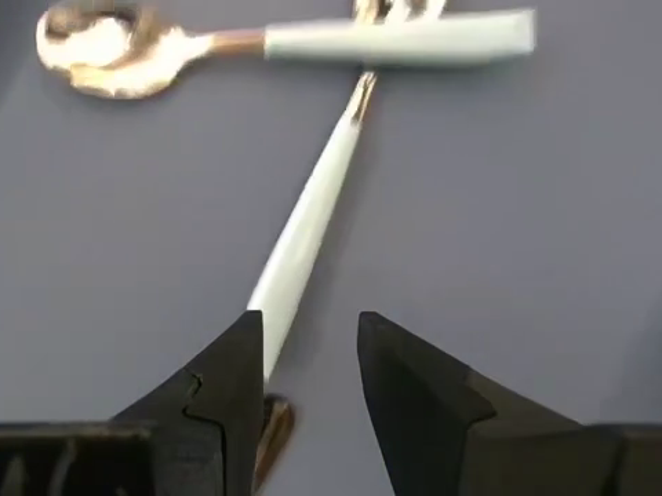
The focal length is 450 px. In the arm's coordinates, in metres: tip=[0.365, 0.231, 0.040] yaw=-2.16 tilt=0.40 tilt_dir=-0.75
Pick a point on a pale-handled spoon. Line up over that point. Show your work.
Pale-handled spoon: at (302, 226)
Going straight down, the gripper lands at: (297, 316)
Gap right in the image ≈ 0.002 m
Gap up in the image ≈ 0.029 m
Image right, in the arm's axes = (cos(yaw), sin(yaw)) = (cos(-2.16), sin(-2.16)) = (-0.556, -0.831)
Image up, in the arm's axes = (-sin(yaw), cos(yaw)) = (0.831, -0.556)
Move = gap right * image right + gap up * image up = 0.002 * (-0.556, -0.831) + 0.029 * (0.831, -0.556) = (0.023, -0.018) m
New position = tip + move = (0.365, 0.231) + (0.023, -0.018) = (0.388, 0.213) m
Length of the move = sqrt(0.023^2 + (-0.018)^2) = 0.029 m
Lined up already (within 0.02 m)? 0.029 >= 0.02, so no
